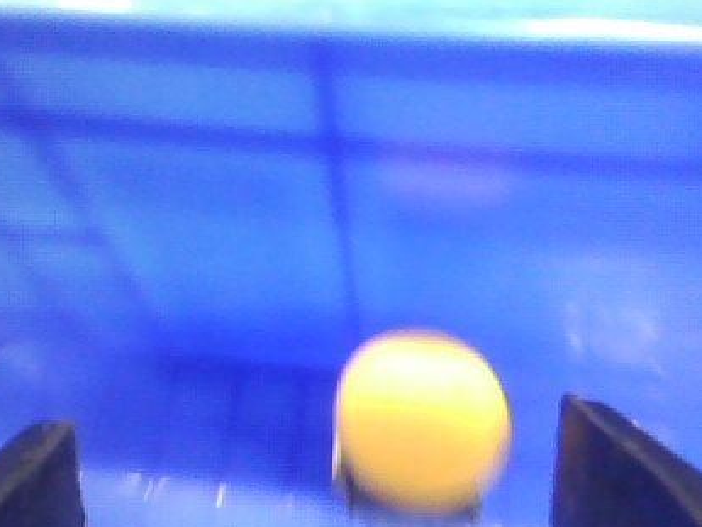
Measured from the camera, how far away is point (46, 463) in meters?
0.101

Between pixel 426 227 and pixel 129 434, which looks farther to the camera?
pixel 129 434

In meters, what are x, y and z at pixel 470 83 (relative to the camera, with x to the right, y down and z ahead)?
(0.019, -0.029, 0.132)

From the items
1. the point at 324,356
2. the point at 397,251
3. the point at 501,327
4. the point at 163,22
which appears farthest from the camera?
the point at 324,356

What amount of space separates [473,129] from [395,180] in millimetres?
21

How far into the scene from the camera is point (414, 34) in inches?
4.99

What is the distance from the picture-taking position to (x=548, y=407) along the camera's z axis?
24.5 centimetres

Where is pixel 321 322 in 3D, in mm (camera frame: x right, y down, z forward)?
(-8, 16, 218)

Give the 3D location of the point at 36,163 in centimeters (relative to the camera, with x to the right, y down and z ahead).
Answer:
(-6.5, -2.1, 16.9)

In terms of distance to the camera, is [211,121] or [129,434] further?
[129,434]

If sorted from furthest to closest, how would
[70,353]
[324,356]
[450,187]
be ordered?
[70,353] > [324,356] > [450,187]

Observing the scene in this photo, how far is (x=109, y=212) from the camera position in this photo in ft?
0.600

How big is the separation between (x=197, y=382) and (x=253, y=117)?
0.134 meters

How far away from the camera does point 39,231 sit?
0.194m

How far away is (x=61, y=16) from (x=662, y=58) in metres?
0.093

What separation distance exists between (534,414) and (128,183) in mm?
141

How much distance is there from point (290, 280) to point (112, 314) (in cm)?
6.1

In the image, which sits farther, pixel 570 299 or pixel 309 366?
pixel 309 366

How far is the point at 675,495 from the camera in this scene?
0.089 m

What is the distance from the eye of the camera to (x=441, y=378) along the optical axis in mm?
182

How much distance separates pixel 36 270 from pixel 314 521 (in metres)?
0.105

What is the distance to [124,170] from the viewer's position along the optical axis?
0.167 meters

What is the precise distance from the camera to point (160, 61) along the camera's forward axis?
13.7 centimetres
